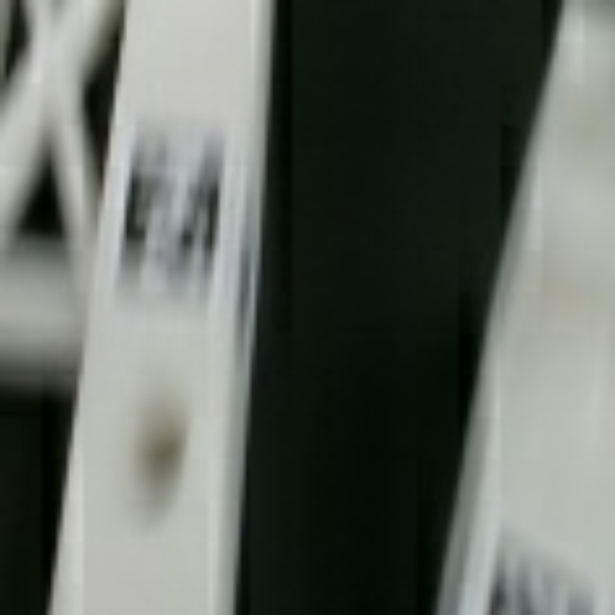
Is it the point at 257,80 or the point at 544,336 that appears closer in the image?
the point at 544,336

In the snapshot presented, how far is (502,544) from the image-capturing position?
15.6 centimetres

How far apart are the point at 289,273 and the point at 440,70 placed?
5.5 cm

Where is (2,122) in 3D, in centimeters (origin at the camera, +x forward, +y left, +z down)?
(19.5, 7.0, -2.4)

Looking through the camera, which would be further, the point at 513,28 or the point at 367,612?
the point at 513,28

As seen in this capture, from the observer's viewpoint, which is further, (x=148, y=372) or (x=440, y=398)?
(x=440, y=398)

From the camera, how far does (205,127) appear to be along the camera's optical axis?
0.18m

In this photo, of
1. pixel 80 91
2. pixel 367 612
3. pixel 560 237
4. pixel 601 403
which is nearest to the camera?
pixel 560 237

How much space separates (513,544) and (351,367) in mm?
56

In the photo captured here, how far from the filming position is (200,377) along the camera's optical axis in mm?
168

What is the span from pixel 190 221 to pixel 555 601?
0.285ft

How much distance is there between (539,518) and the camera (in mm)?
157

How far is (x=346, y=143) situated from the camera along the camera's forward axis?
0.718ft

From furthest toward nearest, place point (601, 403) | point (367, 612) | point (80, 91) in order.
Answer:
1. point (80, 91)
2. point (367, 612)
3. point (601, 403)

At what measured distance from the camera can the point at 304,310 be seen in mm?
205

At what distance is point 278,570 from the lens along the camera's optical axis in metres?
0.19

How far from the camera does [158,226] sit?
0.18 metres

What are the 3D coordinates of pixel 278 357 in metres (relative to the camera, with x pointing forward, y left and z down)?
(0.202, 0.007, 0.007)

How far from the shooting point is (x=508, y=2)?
23.2 centimetres

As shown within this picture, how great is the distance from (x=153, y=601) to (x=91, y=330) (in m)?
0.04

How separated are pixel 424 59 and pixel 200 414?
0.313ft

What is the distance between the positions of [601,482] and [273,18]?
0.385 ft

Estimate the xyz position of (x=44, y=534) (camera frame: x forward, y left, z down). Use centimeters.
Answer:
(19.0, 6.0, 2.9)
